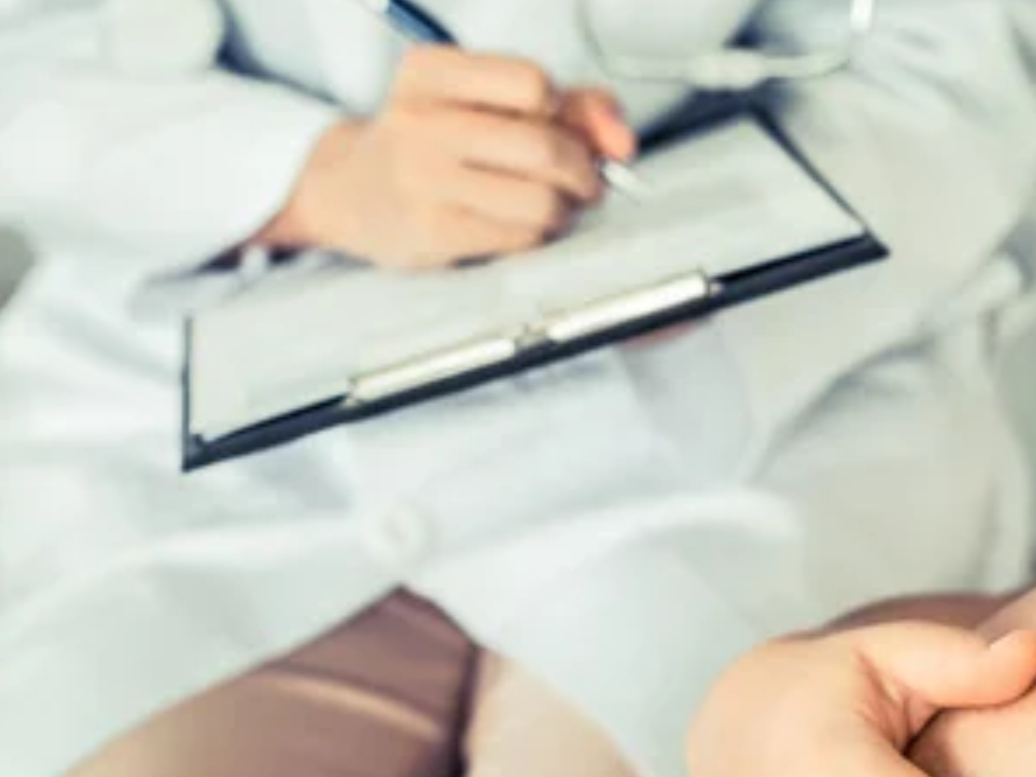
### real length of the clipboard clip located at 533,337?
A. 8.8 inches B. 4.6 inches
B

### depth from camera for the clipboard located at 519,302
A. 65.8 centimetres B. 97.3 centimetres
B

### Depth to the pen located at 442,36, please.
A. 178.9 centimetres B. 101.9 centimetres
B

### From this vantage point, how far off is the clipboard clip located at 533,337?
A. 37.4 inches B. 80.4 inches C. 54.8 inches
A

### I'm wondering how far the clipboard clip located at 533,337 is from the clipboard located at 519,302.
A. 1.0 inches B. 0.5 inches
A

